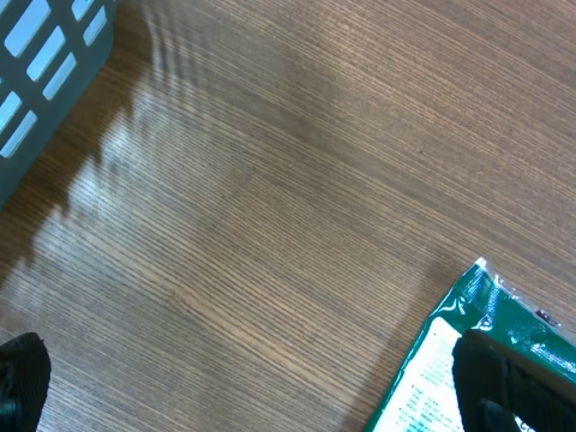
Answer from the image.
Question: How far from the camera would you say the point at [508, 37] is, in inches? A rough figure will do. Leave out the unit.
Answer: 12

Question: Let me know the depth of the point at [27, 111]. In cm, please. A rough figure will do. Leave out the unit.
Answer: 18

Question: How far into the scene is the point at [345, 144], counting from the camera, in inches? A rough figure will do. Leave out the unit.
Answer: 11

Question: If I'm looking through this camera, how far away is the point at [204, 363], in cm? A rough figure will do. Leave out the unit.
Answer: 23

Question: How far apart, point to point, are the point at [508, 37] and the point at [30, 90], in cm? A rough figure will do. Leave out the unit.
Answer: 32

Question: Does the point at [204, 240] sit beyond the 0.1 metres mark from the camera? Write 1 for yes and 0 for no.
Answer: 1

